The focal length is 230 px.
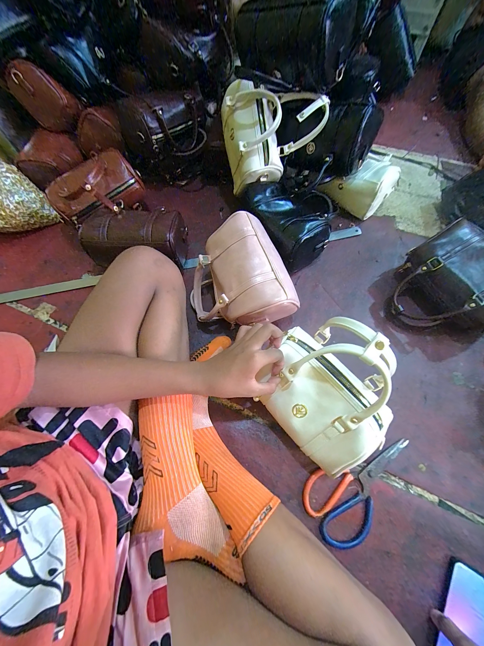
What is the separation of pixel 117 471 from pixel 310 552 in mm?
283

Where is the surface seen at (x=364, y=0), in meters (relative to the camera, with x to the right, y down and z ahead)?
(0.255, -0.668, 0.482)

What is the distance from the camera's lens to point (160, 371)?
343 mm

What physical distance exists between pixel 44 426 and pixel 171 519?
224 mm

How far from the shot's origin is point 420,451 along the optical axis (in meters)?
0.43

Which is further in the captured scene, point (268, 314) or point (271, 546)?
point (268, 314)

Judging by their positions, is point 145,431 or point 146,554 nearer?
point 146,554

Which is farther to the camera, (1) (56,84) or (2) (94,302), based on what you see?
(1) (56,84)

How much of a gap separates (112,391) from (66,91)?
3.382ft

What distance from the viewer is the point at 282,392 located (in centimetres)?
38.4

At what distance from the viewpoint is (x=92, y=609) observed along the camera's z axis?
23.7cm

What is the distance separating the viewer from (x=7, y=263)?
2.253 feet

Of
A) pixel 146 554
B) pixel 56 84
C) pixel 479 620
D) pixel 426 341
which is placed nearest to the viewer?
pixel 146 554

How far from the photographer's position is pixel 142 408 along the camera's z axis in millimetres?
372

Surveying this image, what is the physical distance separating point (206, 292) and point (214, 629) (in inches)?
21.53

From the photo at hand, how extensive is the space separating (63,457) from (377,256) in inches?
30.48

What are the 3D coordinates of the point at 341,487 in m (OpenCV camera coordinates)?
(0.175, 0.289, 0.409)

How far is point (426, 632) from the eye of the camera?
340mm

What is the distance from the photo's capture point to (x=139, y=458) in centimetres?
38.9

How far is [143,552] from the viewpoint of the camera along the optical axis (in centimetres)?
29.0

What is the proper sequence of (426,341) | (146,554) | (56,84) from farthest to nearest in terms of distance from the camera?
(56,84), (426,341), (146,554)

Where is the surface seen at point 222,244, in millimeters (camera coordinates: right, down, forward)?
(-42, -165, 493)

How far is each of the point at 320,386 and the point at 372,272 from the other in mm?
410
